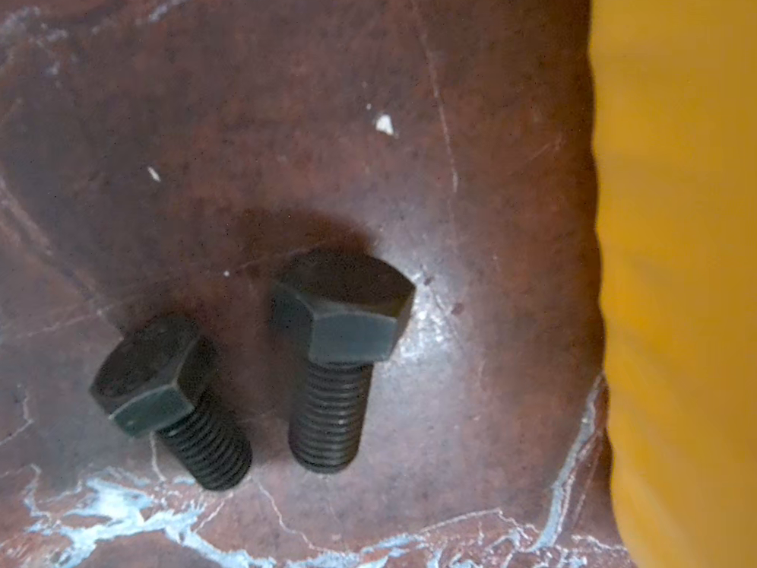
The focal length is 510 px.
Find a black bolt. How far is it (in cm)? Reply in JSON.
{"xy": [152, 379], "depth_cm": 8.7}
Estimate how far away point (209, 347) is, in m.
0.095
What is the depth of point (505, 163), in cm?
10.2
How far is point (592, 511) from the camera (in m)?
0.136
